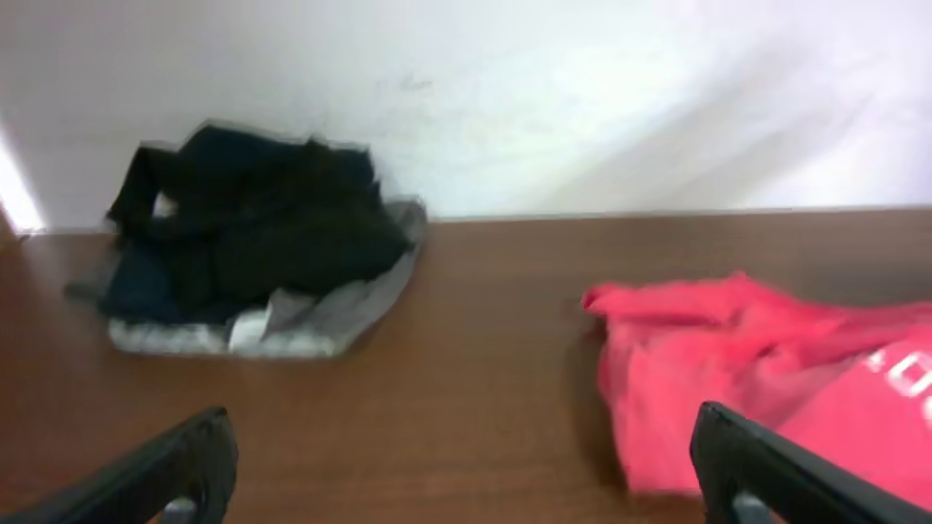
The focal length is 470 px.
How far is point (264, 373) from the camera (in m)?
0.37
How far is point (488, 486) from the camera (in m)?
0.28
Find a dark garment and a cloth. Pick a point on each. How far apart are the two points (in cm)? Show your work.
Dark garment: pixel (280, 223), depth ≈ 42.8 cm
Cloth: pixel (709, 325), depth ≈ 39.4 cm
Gap in the image plane ≈ 38.3 cm
Depth gap = 42.8 - 39.4 = 3.4 cm
Total distance = sqrt(gap in the image plane^2 + depth gap^2) = sqrt(38.3^2 + 3.4^2) = 38.5 cm
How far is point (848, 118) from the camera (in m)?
0.58
